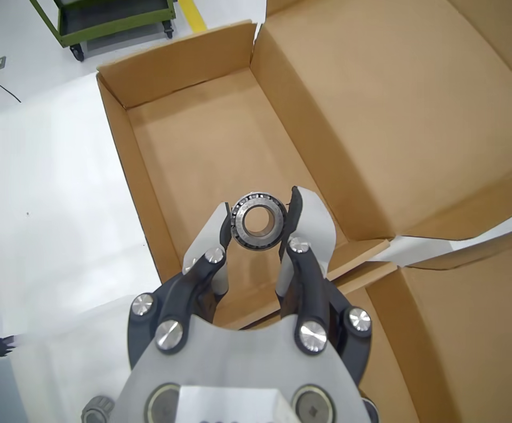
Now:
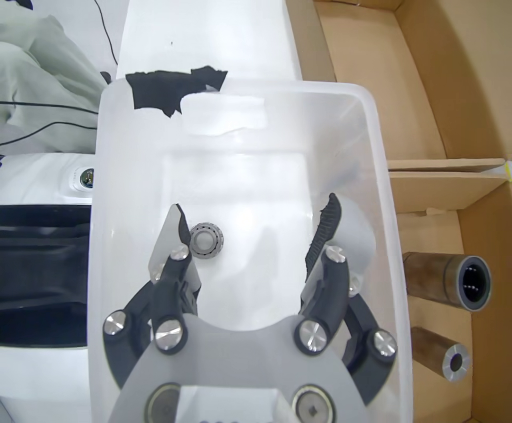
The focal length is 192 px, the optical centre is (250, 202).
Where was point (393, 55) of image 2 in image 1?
[254, 128]
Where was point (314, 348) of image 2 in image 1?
on the gripper
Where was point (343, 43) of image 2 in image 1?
[195, 140]
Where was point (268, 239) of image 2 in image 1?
hidden
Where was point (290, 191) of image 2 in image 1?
hidden
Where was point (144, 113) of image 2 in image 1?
out of view
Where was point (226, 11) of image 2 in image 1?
[70, 153]
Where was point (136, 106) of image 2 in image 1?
out of view
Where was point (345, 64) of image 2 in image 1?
[200, 166]
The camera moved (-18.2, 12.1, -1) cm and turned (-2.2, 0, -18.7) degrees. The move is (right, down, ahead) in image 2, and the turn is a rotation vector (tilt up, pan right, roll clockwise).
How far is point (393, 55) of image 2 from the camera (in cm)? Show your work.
In image 1: (254, 128)
Lens distortion: too large to triangulate
Depth by eye ~ 27.5 cm
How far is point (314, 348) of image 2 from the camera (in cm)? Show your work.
In image 1: it moves with the camera, so can't triangulate
Depth by eye ~ 5.1 cm
